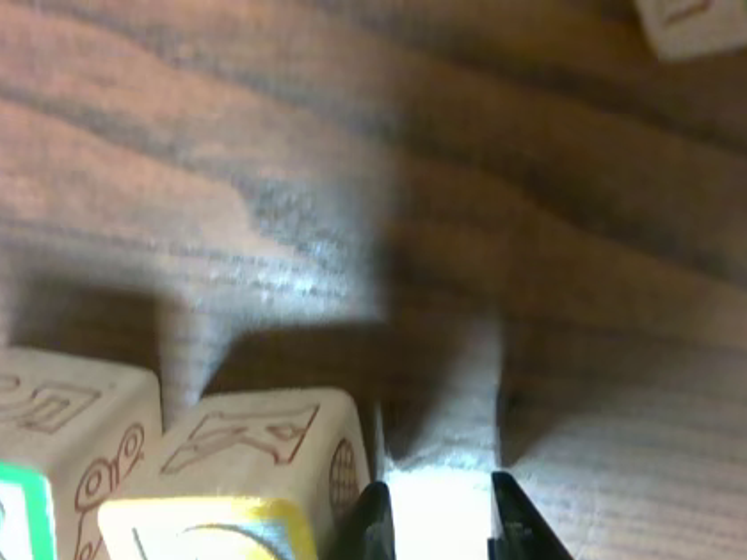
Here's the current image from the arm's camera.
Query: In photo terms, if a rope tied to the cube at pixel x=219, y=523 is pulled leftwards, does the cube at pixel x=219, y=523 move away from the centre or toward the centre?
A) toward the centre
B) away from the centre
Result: B) away from the centre
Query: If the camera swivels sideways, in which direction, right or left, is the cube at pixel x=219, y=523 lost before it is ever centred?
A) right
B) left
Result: A) right
